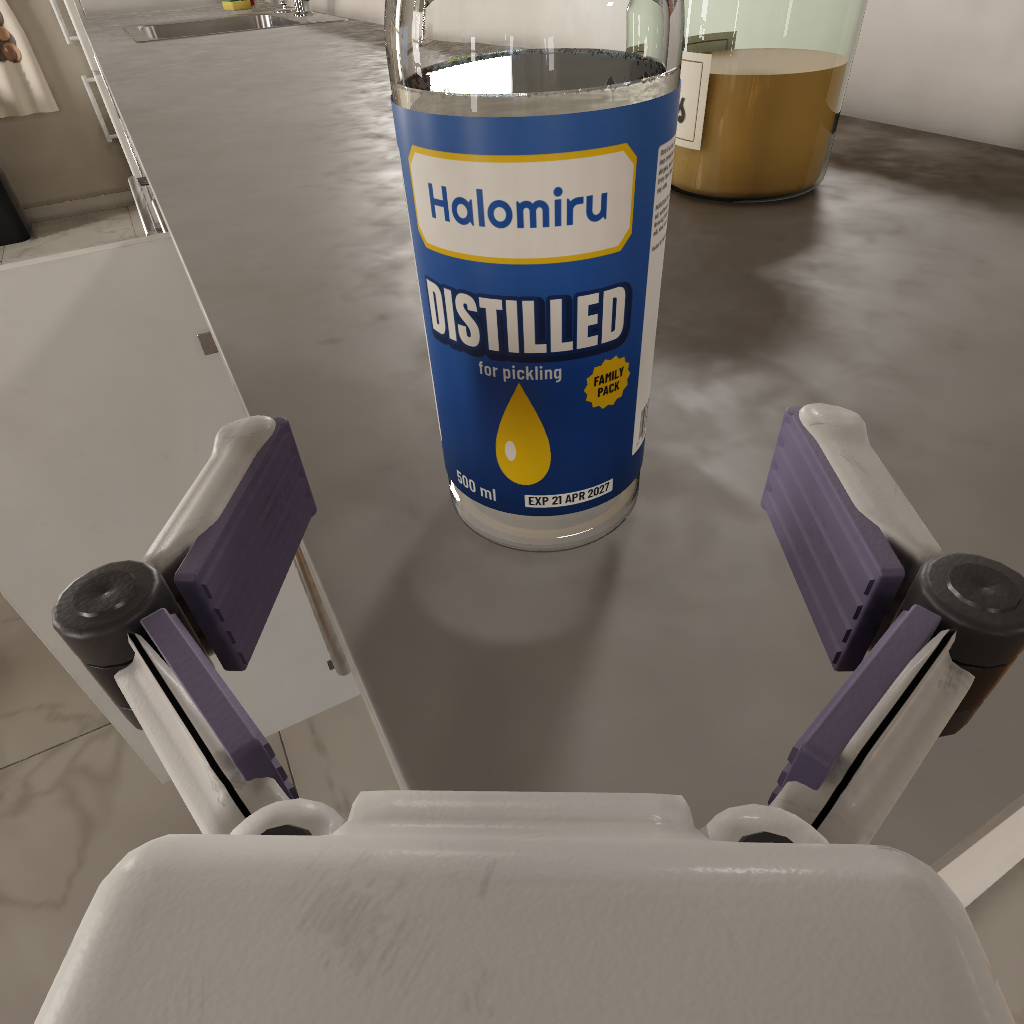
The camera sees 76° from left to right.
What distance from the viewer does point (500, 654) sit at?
184 mm

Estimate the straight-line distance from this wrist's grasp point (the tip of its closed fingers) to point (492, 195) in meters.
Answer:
0.057

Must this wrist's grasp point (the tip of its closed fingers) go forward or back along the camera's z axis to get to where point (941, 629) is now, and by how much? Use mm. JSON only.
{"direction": "back", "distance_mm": 49}

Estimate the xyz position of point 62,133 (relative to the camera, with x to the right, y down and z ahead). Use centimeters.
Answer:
(-234.5, -197.5, 342.8)

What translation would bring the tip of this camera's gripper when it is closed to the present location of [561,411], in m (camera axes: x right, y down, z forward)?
(0.009, -0.015, 0.037)

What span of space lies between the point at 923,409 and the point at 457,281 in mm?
207

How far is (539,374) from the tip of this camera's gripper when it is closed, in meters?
0.038

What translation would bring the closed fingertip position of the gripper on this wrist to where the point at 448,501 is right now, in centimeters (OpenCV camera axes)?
(-2.7, 0.7, 9.9)

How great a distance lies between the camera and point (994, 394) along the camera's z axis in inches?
10.55

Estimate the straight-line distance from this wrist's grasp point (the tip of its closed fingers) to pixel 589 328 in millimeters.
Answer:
43

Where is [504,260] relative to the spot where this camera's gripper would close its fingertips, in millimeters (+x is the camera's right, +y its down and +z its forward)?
(-6, -45, 12)

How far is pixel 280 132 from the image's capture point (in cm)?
71.2

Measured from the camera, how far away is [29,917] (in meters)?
0.977

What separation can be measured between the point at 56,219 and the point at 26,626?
10.567 feet

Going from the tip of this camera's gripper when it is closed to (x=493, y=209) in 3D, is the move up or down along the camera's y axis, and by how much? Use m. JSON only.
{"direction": "up", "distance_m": 0.054}

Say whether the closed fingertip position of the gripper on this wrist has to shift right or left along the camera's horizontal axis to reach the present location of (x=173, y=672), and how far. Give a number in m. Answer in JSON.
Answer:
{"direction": "left", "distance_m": 0.048}

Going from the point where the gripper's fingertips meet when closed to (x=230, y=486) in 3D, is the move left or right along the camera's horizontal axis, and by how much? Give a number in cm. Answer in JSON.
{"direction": "left", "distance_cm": 5.3}

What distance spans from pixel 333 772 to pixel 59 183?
390.8 centimetres

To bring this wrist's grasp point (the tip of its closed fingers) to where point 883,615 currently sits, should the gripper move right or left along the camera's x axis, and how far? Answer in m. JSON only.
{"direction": "right", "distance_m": 0.051}

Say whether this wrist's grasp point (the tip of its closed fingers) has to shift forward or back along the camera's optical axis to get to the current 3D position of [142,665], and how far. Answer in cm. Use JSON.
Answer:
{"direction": "back", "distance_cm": 4.5}
